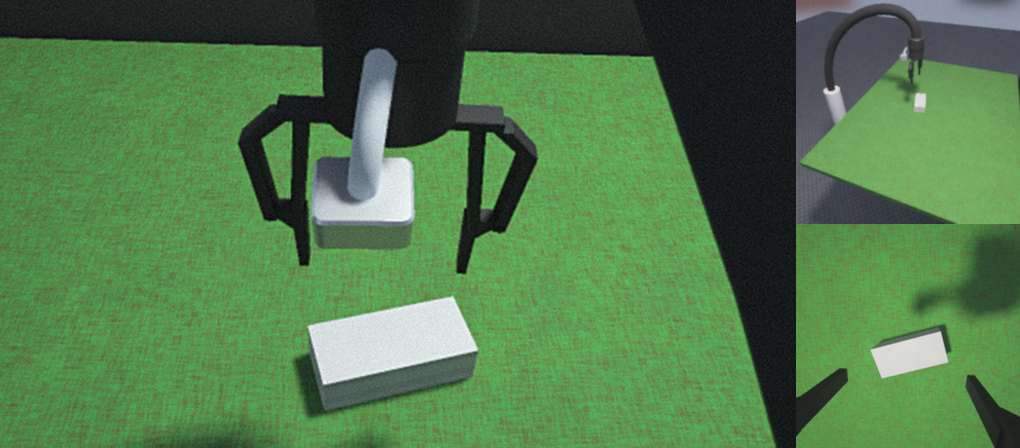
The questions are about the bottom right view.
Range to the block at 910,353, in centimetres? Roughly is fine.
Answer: 22
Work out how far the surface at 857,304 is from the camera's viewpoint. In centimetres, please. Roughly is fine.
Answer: 24
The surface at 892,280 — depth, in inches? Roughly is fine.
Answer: 9
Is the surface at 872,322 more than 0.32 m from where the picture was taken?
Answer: nope
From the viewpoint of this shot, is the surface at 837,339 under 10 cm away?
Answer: nope
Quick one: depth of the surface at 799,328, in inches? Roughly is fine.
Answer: 10
